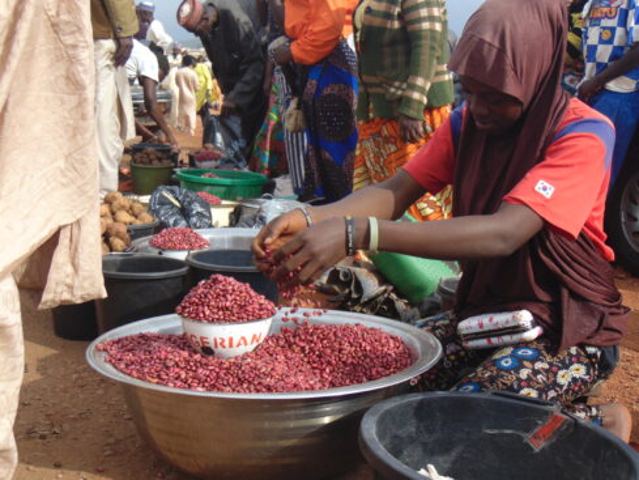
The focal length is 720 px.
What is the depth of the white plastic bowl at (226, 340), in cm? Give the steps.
Edge pixels: (182, 329), (270, 328)
True size ≈ 30.2 cm
Apparent size = √((270 − 182)² + (329 − 328)²) = 88 px
Distance from the camera = focal length × true size ÷ apparent size = 720 × 30.2 ÷ 88 = 247.1 cm
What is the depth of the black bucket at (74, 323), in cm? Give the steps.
Edge pixels: (52, 321), (97, 321)
True size ≈ 24.8 cm
Apparent size = 97 − 52 = 45 px
Distance from the camera = focal length × true size ÷ apparent size = 720 × 24.8 ÷ 45 = 396.8 cm
